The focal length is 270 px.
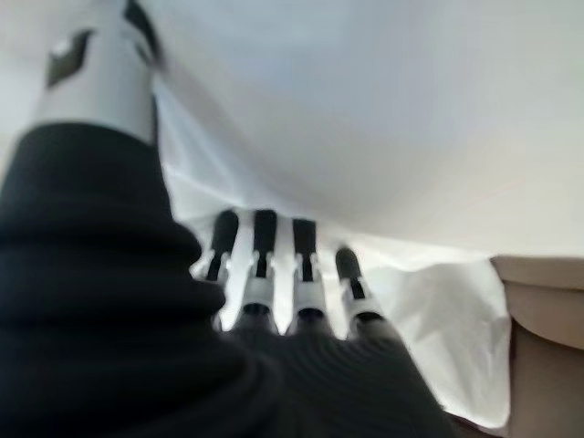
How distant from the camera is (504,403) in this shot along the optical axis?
1.378ft

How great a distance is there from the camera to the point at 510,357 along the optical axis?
17.25 inches

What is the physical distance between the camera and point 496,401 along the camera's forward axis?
0.41 m

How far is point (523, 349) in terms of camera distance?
1.421 ft

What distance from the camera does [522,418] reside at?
414 millimetres
